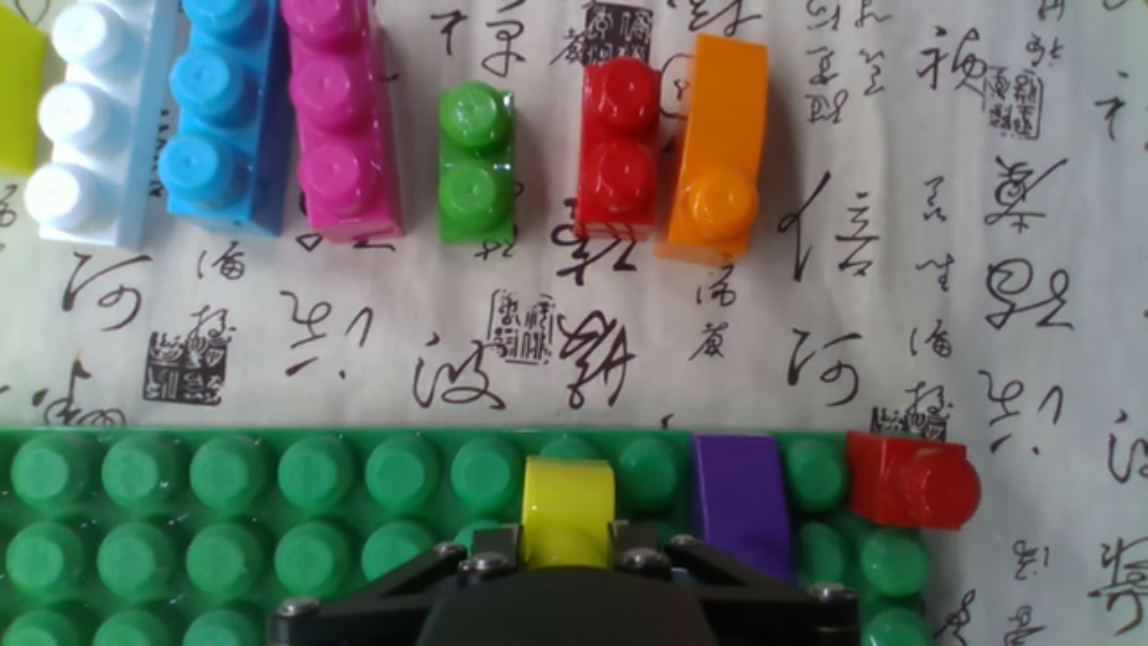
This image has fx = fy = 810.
<question>A tight bounding box around the orange brick at pixel 720,144 must grow to also include the green block at pixel 476,108. Which side edge has to be pushed outward, the right or left one?</question>
<answer>left</answer>
<question>If this photo were flipped top to bottom, would the green brick at pixel 228,521 appear to the right or left of the orange brick at pixel 720,144?</question>
<answer>left</answer>
<question>Which side edge, right or left, would the green brick at pixel 228,521 leave the frame through if it took the longest horizontal path out?</question>
<answer>right</answer>
<question>Plotting raw top-origin pixel (x, y) centers on a standard y-up chart, which point sits nearer the chart's top, the green brick at pixel 228,521 or the orange brick at pixel 720,144?</question>
<answer>the green brick</answer>
<question>Suppose the pink block at pixel 341,97 and a cup placed at the exact middle of the image trade positions. Which way does the cup travel, right or left?</question>
<answer>left</answer>
